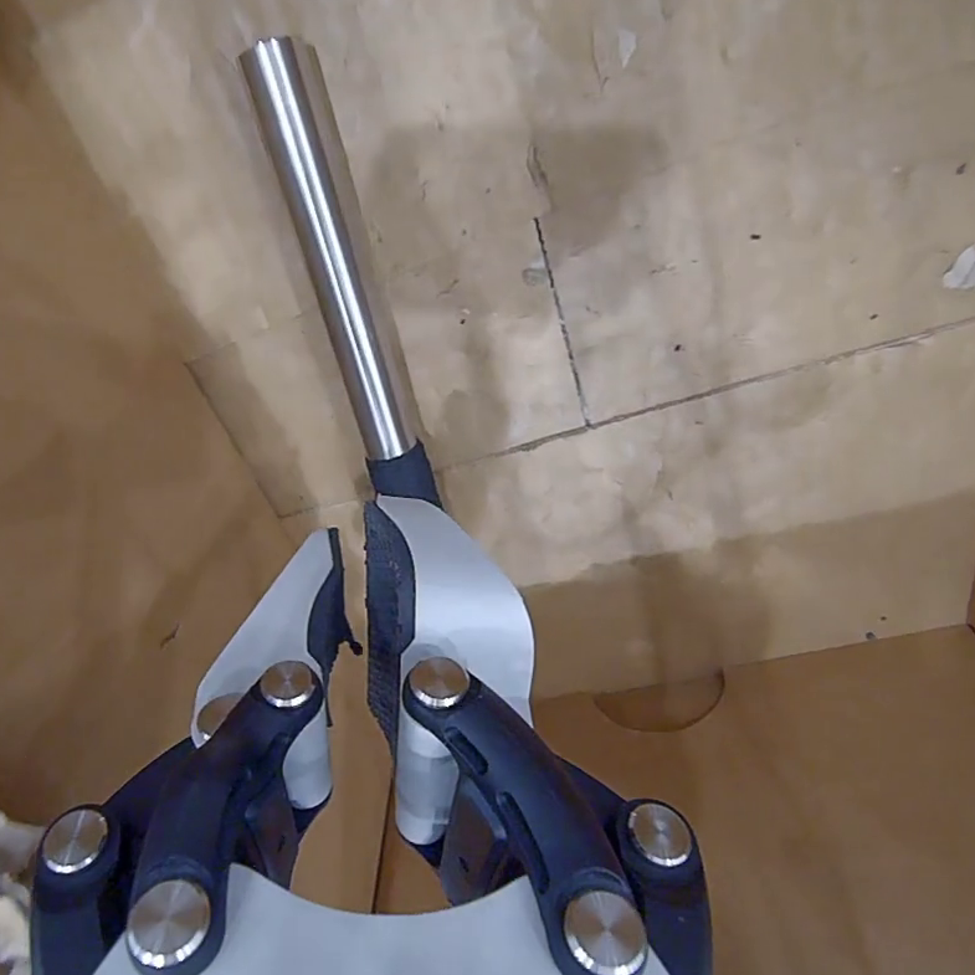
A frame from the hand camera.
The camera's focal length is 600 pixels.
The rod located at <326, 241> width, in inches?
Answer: Approximately 0.6 in.
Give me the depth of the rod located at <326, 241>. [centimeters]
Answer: Approximately 14.8 cm.
